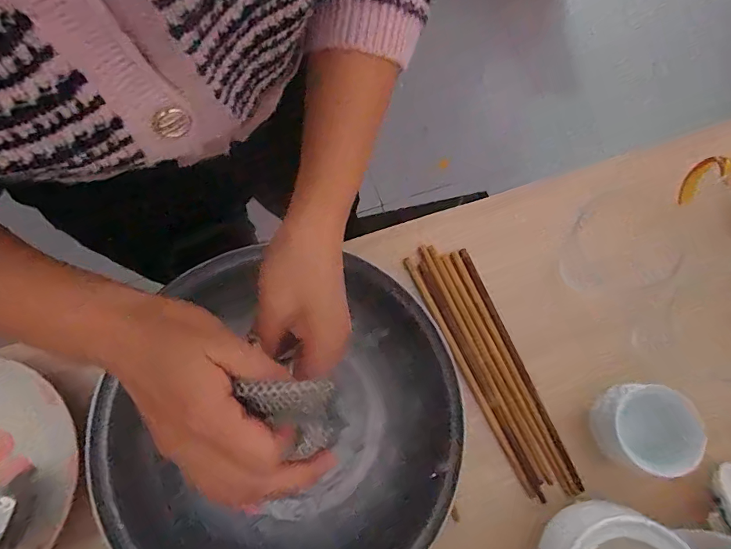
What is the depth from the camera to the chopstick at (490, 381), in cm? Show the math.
Edge pixels: (430, 245), (551, 485)
Real span across the line of sight ≈ 25.2 cm
Span in the image = √((551 - 430)² + (485 - 245)²) = 269 px
Focal length ≈ 430 px
Depth = focal length · real span / span in the image = 430 · 25.2 / 269 = 40.3 cm
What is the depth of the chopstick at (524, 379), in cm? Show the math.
Edge pixels: (458, 252), (579, 493)
Real span across the line of sight ≈ 25.1 cm
Span in the image = √((579 - 458)² + (493 - 252)²) = 270 px
Depth = focal length · real span / span in the image = 430 · 25.1 / 270 = 40.0 cm
